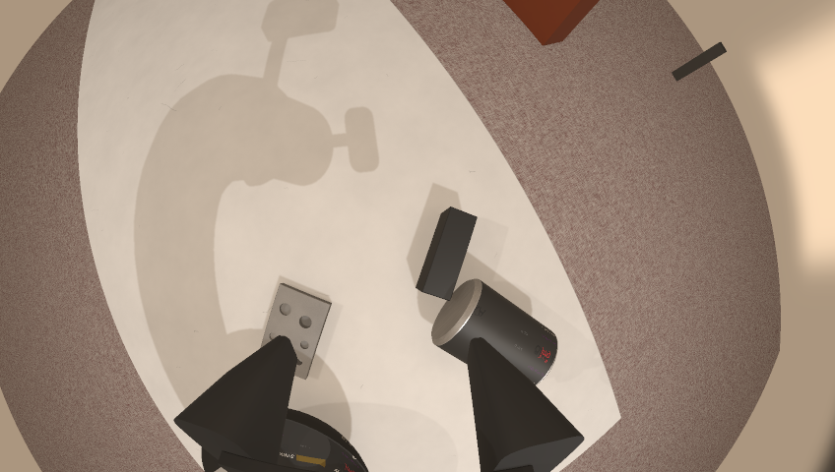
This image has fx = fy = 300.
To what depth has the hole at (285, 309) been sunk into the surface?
0.2 in
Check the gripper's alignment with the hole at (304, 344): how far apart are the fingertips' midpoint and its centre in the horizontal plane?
3.5 in
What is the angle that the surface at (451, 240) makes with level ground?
0 degrees
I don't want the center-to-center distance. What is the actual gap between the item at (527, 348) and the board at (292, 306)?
4.0 in
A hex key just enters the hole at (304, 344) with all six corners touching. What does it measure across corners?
0.4 in
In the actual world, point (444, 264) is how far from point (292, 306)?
6.1 in
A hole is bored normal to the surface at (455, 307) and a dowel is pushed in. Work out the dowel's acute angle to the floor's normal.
90 degrees
